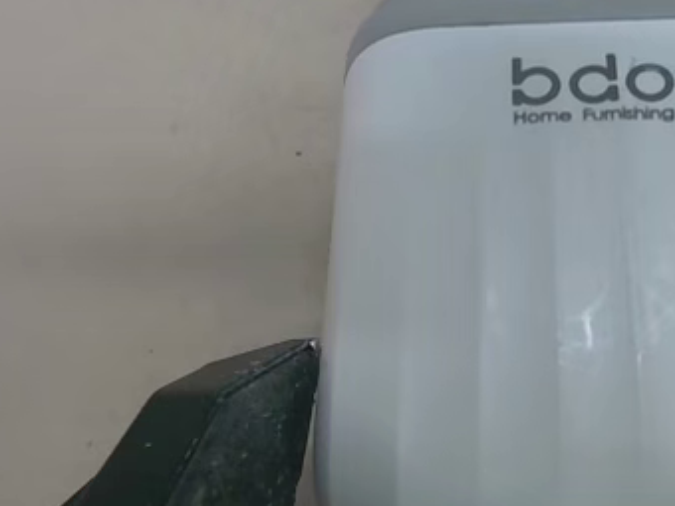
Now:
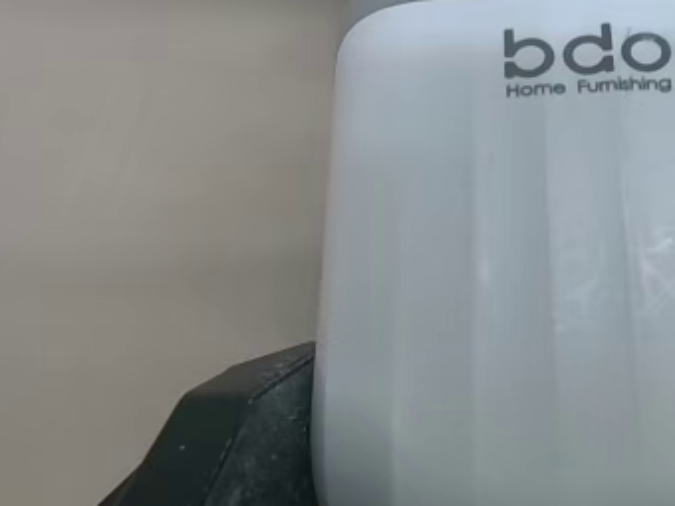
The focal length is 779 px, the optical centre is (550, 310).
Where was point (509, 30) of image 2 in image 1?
moved
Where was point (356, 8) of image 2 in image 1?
moved
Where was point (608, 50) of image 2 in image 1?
moved
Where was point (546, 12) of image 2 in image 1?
moved
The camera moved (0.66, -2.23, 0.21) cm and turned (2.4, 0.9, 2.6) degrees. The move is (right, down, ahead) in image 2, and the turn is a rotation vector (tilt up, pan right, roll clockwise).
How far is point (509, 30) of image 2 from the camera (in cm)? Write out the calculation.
In image 1: it moved, so can't triangulate
Depth by eye ≈ 9.1 cm
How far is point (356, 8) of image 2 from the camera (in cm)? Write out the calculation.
In image 1: it moved, so can't triangulate
Depth by eye ≈ 9.9 cm
